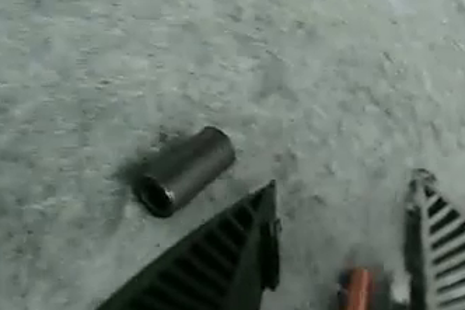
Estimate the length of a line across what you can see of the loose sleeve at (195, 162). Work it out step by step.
Physical span ≈ 3.6 cm
Endpoints: (137, 201), (230, 139)
Span in the image = √((230 − 137)² + (201 − 139)²) = 112 px
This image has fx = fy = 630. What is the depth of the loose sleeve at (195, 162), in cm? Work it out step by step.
Distance = focal length × physical span ÷ span in the image = 630 × 3.6 ÷ 112 = 20.2 cm
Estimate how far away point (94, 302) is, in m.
0.179
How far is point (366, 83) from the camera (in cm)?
29.3
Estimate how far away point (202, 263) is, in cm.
10.5
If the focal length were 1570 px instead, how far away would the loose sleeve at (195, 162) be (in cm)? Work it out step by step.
Distance = focal length × physical span ÷ span in the image = 1570 × 3.6 ÷ 112 = 50.5 cm
